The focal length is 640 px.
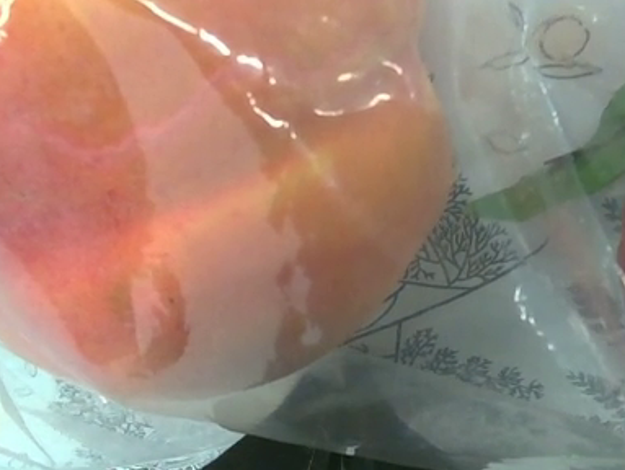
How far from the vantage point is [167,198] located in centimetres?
7.9

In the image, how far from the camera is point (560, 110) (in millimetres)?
110

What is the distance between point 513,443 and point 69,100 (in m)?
0.12

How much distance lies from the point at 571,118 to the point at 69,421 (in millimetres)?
166

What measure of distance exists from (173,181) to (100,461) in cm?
15.1

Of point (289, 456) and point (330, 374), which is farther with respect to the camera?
point (330, 374)

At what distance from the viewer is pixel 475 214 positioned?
123mm

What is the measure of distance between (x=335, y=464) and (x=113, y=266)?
0.04 m

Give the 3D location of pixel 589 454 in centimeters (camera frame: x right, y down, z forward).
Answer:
(6.2, 4.9, 13.6)

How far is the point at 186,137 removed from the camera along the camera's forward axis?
7.8 centimetres

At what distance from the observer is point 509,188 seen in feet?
0.39

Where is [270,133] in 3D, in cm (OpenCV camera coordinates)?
(-0.5, -1.2, 7.9)

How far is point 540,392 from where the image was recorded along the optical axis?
134 millimetres

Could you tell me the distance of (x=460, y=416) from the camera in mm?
143

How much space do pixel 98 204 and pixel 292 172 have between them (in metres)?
0.02

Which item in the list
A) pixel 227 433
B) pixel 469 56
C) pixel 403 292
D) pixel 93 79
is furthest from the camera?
pixel 227 433

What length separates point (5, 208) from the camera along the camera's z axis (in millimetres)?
86

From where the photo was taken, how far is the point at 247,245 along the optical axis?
8.0 cm

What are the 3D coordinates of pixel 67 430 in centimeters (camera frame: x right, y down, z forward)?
(-7.6, 6.0, 19.7)

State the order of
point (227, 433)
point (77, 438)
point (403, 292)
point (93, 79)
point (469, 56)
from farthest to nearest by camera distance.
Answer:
point (77, 438)
point (227, 433)
point (403, 292)
point (469, 56)
point (93, 79)

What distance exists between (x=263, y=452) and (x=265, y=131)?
0.04 metres

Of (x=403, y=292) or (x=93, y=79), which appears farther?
(x=403, y=292)

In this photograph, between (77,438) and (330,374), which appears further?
(77,438)
